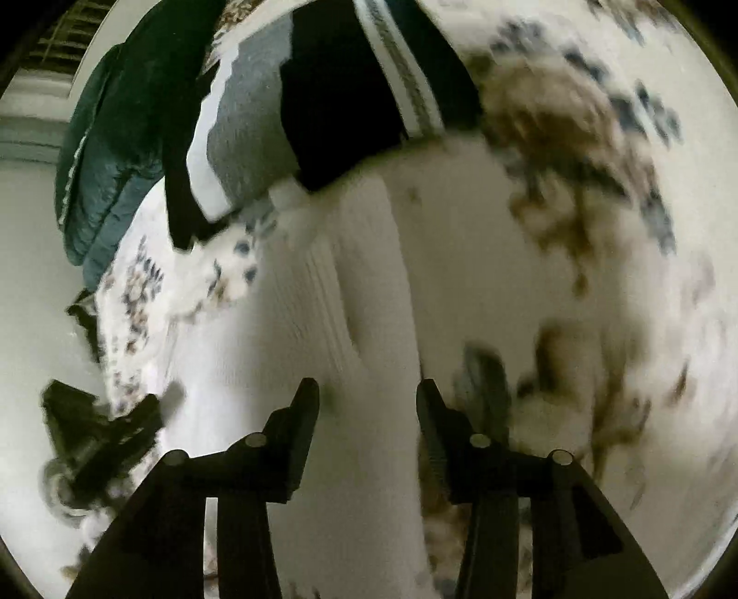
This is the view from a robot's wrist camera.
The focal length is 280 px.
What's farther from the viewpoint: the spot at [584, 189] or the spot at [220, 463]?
I'd go with the spot at [584, 189].
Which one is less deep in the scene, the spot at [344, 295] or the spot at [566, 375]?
Closer: the spot at [566, 375]
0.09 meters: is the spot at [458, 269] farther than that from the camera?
yes
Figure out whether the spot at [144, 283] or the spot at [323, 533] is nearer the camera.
The spot at [323, 533], by the look of it.
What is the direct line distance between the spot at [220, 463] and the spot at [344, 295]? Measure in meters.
roughly 0.124 meters
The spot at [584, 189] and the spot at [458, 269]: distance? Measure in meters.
They're about 0.098 meters apart.
